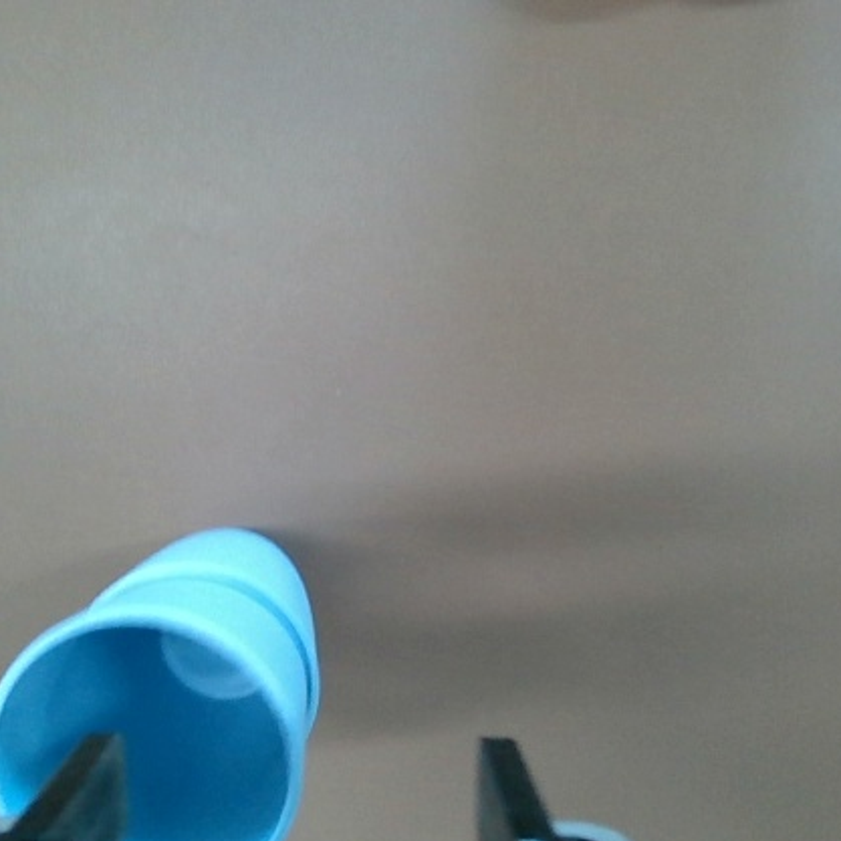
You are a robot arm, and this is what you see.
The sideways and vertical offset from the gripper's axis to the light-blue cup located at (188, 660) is 58 mm left and 30 mm down.
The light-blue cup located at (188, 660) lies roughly 169 mm from the fingertips.
